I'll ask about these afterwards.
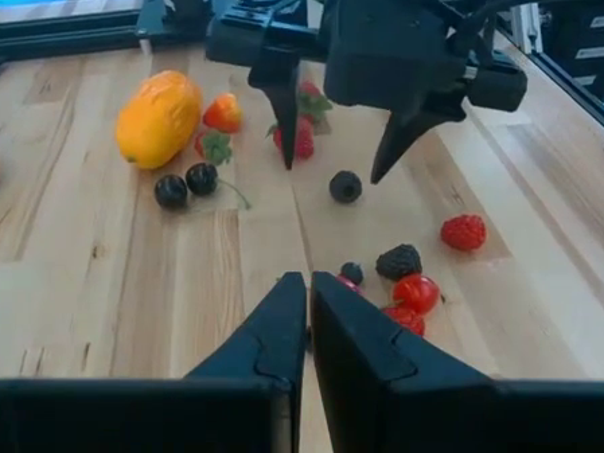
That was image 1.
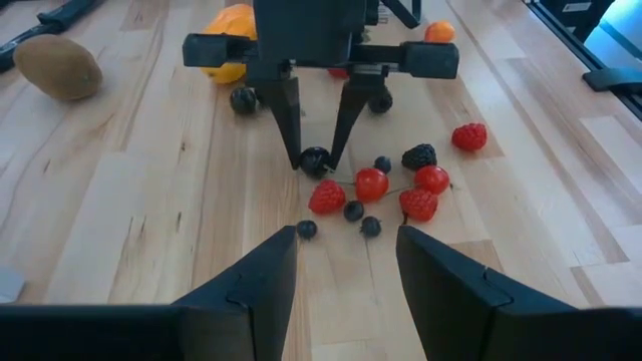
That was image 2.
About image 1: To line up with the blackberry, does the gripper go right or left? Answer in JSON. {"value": "right"}
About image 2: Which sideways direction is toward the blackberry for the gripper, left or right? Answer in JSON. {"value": "right"}
